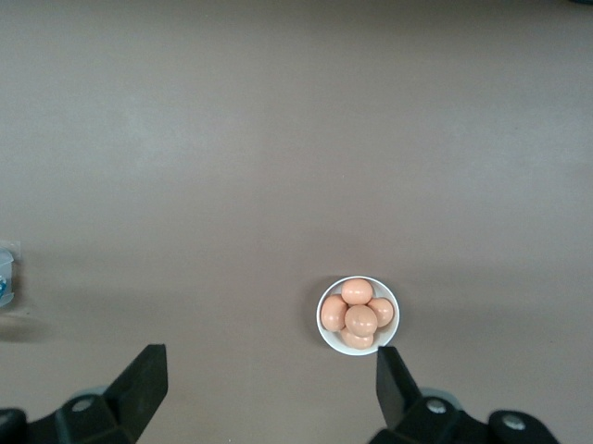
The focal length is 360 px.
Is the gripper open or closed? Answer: The gripper is open.
Find the distance between the spot at pixel (5, 277) and the camera. Measure in centimetres. Answer: 54.8 cm
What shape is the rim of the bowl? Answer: The rim of the bowl is round.
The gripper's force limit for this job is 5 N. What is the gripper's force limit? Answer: The gripper's force limit is 5 N.
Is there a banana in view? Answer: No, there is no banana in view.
